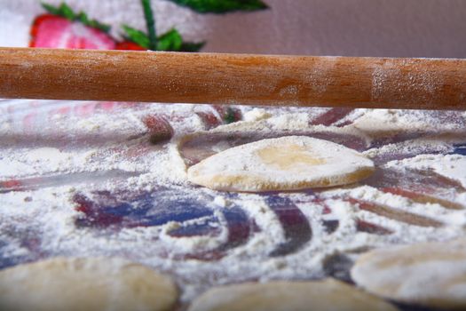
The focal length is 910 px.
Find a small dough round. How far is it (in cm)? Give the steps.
Pixel: (281, 166)
Opposite edges: (187, 171), (370, 161)
Size in the image = √((370 − 187)² + (171 − 161)²) = 183 px
Real size ≈ 9.0 cm
Distance = focal length × real size ÷ size in the image = 910 × 9.0 ÷ 183 = 44.8 cm
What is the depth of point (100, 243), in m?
0.396
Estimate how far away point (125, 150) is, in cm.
49.1
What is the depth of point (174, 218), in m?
0.415
